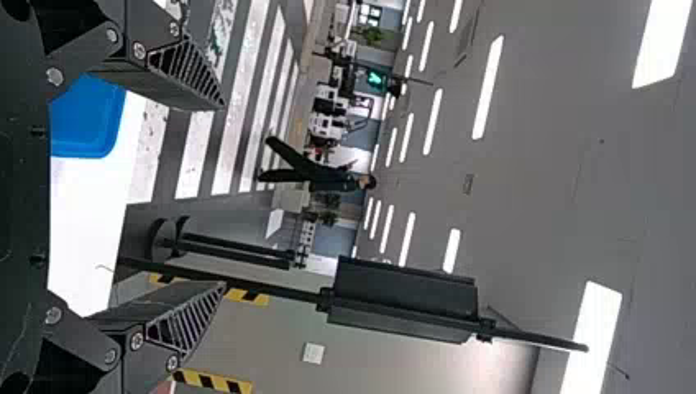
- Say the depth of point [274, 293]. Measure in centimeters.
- 156.0 centimeters.
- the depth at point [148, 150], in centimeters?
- 182.7 centimeters.
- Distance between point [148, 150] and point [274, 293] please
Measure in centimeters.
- 100.9 centimeters.
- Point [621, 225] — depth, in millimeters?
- 1912 millimeters.
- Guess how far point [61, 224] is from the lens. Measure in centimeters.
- 39.8 centimeters.
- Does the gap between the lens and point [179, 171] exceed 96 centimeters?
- Yes.
